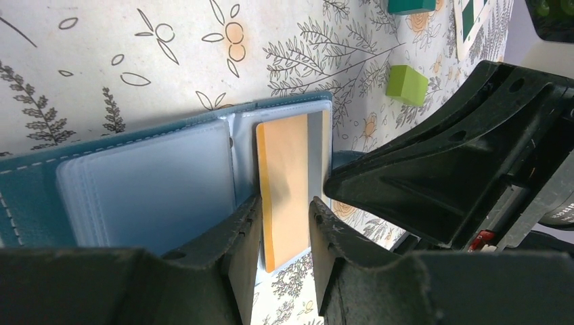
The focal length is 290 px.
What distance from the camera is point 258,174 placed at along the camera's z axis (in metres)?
0.14

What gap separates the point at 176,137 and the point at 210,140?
1.5cm

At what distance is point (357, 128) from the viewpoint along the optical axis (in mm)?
216

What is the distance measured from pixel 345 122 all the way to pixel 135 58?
13.8 centimetres

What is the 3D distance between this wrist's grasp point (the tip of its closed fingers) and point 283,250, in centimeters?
3.6

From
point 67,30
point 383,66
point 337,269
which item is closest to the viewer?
point 337,269

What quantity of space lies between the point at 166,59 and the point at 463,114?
15.7 centimetres

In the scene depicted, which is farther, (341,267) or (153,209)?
(153,209)

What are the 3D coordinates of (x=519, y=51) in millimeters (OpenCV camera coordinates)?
(408, -202, 508)

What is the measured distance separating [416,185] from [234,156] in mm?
104

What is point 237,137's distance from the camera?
0.13 metres

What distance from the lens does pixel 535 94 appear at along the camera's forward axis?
12.7 centimetres

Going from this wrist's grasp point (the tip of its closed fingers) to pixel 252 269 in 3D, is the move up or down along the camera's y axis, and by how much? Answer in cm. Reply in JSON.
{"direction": "down", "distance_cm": 2.0}

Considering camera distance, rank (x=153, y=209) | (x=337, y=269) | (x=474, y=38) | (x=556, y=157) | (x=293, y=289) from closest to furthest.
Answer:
1. (x=337, y=269)
2. (x=153, y=209)
3. (x=556, y=157)
4. (x=293, y=289)
5. (x=474, y=38)

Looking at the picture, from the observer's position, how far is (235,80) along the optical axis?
133 mm

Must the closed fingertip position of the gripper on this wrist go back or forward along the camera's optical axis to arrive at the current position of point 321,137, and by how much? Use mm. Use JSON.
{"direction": "forward", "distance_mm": 21}

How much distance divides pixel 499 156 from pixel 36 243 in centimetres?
19.3

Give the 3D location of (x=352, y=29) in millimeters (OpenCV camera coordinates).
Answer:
(42, -88, 187)

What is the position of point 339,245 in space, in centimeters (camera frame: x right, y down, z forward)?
(1.5, 2.3, 8.3)

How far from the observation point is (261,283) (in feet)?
0.57

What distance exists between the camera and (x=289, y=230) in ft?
0.55

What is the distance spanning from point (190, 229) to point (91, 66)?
7.0 cm

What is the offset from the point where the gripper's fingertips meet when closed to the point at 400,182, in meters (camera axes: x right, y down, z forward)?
(0.066, -0.009, 0.016)

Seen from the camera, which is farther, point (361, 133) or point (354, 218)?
point (354, 218)

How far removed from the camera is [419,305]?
0.03 metres

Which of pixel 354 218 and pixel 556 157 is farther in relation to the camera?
pixel 354 218

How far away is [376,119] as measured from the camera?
23.4 centimetres
